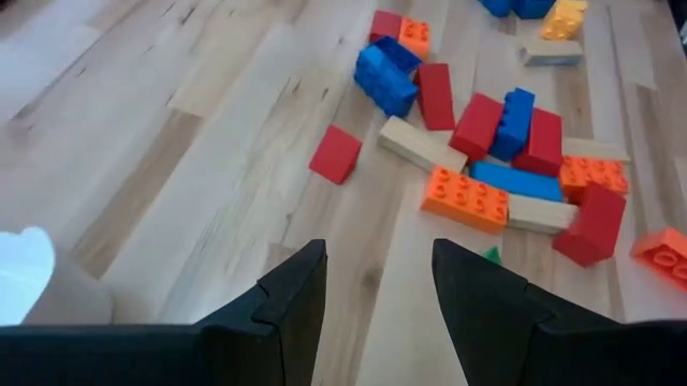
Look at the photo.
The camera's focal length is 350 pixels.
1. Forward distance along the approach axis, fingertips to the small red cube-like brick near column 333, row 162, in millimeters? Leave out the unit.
177
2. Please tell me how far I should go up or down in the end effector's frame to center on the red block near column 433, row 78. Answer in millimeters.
up by 48
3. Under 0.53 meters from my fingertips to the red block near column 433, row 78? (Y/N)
Y
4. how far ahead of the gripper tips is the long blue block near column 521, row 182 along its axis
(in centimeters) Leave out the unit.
18.2
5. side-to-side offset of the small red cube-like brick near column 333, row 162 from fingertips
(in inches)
left by 0.9
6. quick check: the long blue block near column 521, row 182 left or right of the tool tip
right
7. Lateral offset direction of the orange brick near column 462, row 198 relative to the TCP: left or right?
right
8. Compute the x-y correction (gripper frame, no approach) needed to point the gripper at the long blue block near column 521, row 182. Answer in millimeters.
right by 136 and down by 34
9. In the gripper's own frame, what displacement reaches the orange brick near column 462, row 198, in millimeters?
right by 78, down by 38 and forward by 154
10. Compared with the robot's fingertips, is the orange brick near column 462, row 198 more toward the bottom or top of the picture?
top
